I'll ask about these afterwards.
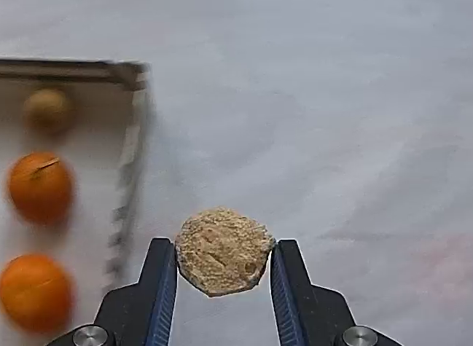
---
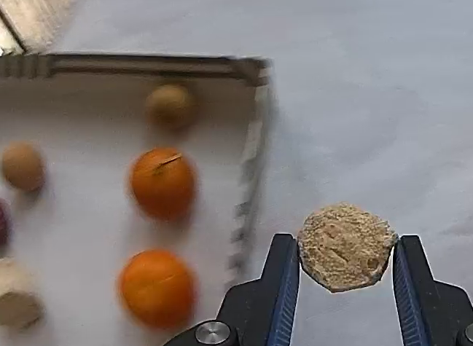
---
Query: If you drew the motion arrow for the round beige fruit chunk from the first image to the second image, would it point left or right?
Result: right
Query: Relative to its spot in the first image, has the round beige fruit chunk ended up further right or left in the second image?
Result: right
